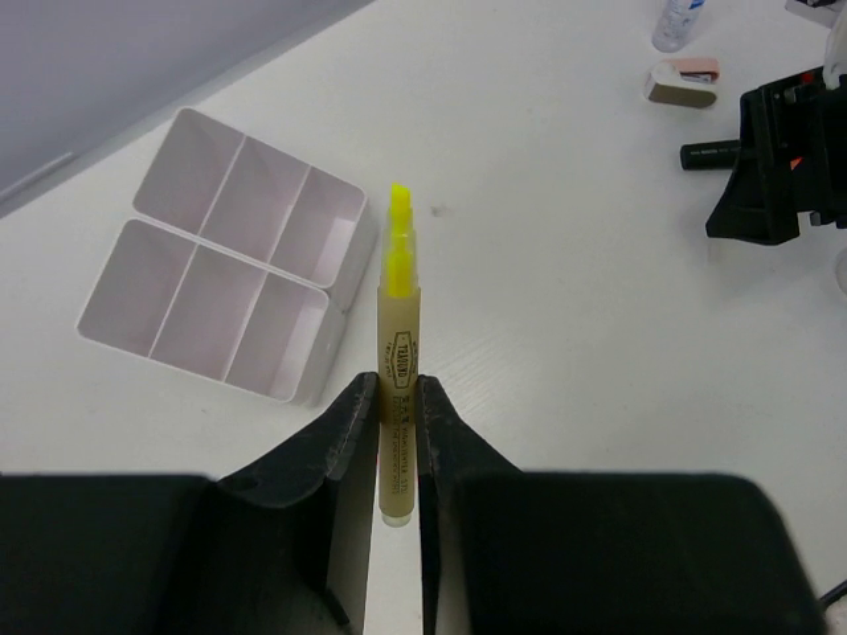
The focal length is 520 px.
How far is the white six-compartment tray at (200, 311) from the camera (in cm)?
43.0
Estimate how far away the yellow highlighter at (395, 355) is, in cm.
13.0
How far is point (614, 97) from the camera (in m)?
0.513
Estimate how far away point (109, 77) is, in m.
0.518
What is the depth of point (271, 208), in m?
0.479
